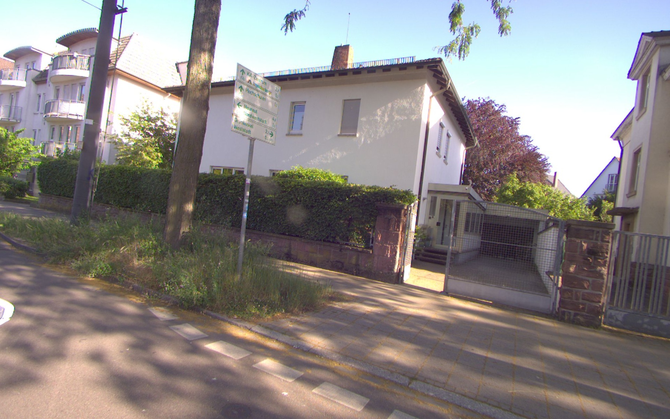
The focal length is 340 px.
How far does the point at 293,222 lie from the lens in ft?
30.7

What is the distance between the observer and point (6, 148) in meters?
21.6

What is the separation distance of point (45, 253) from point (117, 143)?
14060 mm

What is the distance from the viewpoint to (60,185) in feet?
50.0

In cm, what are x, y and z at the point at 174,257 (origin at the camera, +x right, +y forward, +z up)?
(-294, 625, -67)

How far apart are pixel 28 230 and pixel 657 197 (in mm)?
20494

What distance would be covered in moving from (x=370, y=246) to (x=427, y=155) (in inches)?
283

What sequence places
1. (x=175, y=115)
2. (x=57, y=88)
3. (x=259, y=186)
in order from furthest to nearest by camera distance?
(x=57, y=88) > (x=175, y=115) > (x=259, y=186)

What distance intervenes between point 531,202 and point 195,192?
2958cm

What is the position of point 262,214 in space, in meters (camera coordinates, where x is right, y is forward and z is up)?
(-2.09, 9.75, 0.11)

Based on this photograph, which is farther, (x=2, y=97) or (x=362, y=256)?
(x=2, y=97)

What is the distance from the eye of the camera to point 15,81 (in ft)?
90.2

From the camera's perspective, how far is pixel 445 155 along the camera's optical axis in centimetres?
1737

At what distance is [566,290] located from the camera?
20.8 feet

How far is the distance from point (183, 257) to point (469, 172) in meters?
42.0

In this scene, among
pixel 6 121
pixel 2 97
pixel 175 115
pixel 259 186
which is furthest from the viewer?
pixel 2 97

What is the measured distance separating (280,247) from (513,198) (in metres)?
26.4

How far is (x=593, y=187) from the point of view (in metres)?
51.9

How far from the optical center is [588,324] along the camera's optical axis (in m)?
6.09

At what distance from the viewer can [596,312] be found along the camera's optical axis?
19.9 feet

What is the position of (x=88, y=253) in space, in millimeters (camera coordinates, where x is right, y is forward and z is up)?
(-4465, 6205, -605)

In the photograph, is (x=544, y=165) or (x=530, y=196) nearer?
(x=530, y=196)

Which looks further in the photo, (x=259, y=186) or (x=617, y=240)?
(x=259, y=186)
